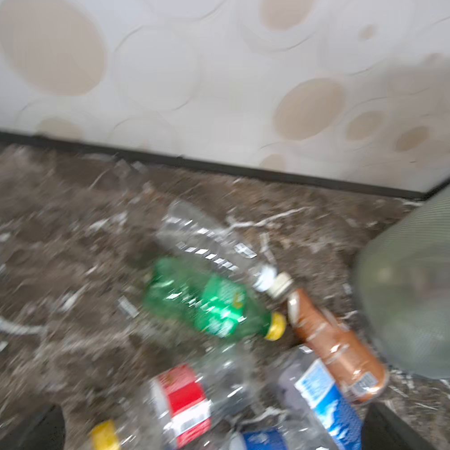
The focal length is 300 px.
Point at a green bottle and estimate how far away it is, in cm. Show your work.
Pixel: (192, 296)
Opposite edges: (150, 281), (284, 329)
Span in the image = sqrt((284 - 150)^2 + (329 - 281)^2) = 142 px
True span ≈ 16.1 cm
Depth = focal length * true span / span in the image = 300 * 16.1 / 142 = 34.0 cm
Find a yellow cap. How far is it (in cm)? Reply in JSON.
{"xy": [105, 439], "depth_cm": 24.4}
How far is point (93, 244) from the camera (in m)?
0.349
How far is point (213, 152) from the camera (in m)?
0.484
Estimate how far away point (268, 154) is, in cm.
51.0
